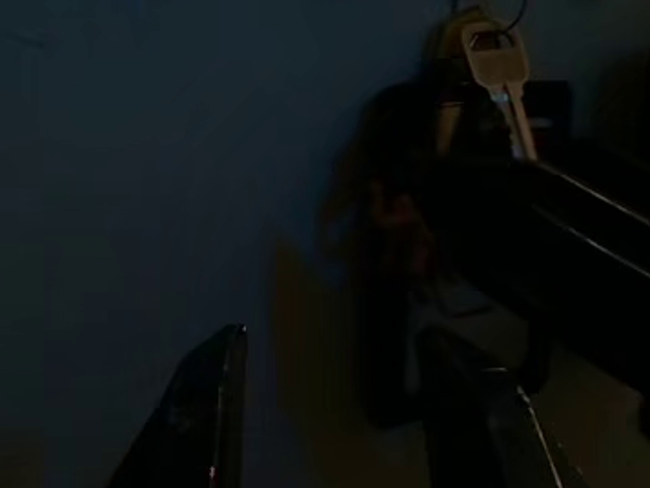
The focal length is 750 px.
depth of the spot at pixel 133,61 167 millimeters
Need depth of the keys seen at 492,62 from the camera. 197 millimeters
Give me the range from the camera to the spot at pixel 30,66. 157 millimeters
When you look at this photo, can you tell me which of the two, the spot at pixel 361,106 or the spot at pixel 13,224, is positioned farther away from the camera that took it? the spot at pixel 361,106
